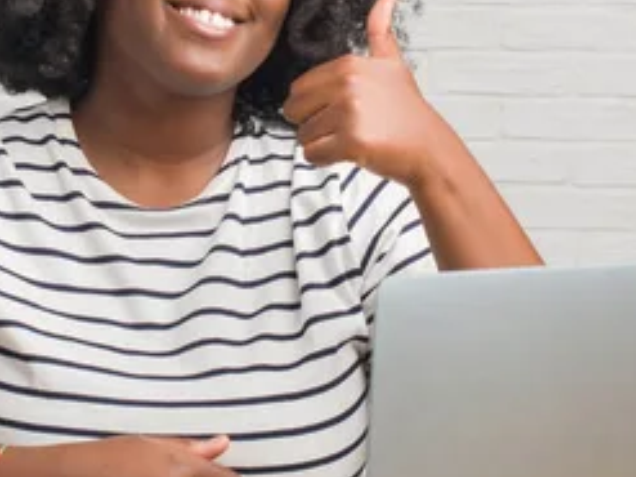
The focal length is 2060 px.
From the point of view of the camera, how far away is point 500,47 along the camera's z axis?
10.6 feet

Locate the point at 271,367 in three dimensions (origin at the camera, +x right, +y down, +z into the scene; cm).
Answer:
(-4, 12, 186)

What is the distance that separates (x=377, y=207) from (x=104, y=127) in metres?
0.28

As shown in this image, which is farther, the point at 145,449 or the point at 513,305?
the point at 145,449

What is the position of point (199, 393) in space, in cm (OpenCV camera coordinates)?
(-10, 14, 182)

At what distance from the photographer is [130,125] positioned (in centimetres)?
199

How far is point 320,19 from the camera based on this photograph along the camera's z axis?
6.82ft

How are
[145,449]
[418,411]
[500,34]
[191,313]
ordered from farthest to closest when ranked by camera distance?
[500,34] → [191,313] → [145,449] → [418,411]

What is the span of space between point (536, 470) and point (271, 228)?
71 centimetres

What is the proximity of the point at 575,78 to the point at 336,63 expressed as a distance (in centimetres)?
157

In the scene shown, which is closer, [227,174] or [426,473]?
[426,473]

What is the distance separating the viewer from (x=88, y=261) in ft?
6.18

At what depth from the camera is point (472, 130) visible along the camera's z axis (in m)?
3.23

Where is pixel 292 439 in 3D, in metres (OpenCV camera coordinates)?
(-0.02, 0.18, 1.83)

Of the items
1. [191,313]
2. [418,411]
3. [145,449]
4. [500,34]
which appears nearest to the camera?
[418,411]

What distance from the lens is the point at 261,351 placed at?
1859 mm

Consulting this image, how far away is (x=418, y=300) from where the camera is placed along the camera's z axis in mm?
1199

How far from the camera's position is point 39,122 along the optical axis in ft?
6.53

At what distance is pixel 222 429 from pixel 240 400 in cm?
3

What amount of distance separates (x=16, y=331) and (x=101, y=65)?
0.34 meters

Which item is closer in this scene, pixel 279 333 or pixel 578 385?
pixel 578 385

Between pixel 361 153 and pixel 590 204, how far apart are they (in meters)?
1.59

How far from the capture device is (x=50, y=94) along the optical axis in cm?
207
